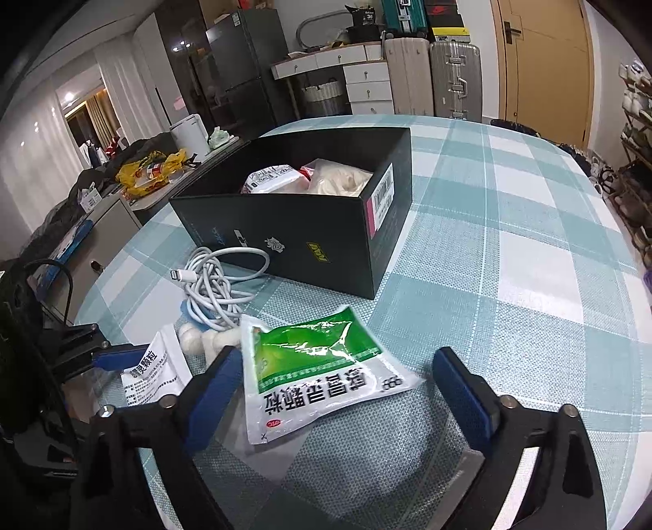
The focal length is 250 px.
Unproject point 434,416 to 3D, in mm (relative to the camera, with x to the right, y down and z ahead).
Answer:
(48, 67, 106)

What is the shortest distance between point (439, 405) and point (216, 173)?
0.849ft

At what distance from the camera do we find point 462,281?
0.506ft

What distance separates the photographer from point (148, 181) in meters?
0.782

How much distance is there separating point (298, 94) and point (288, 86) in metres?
0.129

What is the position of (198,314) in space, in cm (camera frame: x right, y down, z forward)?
(-8.5, 1.9, 13.5)

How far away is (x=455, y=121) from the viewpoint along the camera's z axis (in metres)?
0.393

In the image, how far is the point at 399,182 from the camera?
6.25 inches

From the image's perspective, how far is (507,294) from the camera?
140 millimetres

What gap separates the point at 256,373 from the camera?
11.2cm

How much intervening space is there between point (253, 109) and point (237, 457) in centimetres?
257.6

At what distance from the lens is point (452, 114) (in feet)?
4.301

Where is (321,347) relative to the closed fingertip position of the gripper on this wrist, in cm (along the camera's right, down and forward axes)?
(-0.9, -0.5, -1.0)

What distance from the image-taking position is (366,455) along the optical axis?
10.0 cm

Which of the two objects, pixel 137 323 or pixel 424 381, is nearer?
pixel 424 381

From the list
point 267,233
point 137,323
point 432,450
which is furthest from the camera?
point 137,323

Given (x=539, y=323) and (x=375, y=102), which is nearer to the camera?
(x=539, y=323)

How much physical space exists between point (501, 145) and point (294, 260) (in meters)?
0.385

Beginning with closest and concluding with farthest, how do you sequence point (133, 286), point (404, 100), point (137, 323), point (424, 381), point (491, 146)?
1. point (424, 381)
2. point (137, 323)
3. point (133, 286)
4. point (491, 146)
5. point (404, 100)

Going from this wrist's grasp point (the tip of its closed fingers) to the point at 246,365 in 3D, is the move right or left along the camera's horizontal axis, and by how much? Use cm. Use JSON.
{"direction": "left", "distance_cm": 4.7}

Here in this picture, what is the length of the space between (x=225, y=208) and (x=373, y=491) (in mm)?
184

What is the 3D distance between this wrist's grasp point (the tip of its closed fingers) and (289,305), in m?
0.056

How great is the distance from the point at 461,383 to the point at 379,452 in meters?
0.054

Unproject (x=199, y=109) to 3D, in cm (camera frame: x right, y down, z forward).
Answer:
(-166.3, -207.7, 212.2)

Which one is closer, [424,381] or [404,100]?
[424,381]

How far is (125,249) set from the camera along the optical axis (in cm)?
30.4

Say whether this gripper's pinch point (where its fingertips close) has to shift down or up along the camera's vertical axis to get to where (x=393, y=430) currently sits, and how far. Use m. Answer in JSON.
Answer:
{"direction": "down", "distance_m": 0.036}
